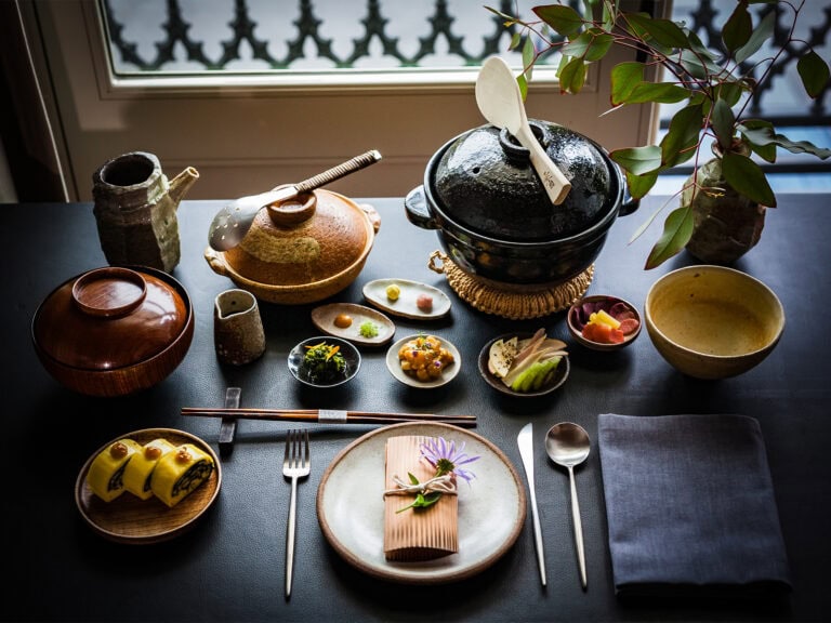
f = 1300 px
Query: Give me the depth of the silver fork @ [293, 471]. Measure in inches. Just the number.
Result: 45.0
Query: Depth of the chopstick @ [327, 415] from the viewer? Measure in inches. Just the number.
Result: 46.5
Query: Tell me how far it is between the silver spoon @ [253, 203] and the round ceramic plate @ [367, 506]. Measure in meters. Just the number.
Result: 0.338
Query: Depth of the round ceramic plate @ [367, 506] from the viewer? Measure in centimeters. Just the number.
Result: 110.8
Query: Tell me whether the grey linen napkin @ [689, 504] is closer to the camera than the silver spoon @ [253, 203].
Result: Yes.
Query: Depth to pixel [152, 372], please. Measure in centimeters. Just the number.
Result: 116.4
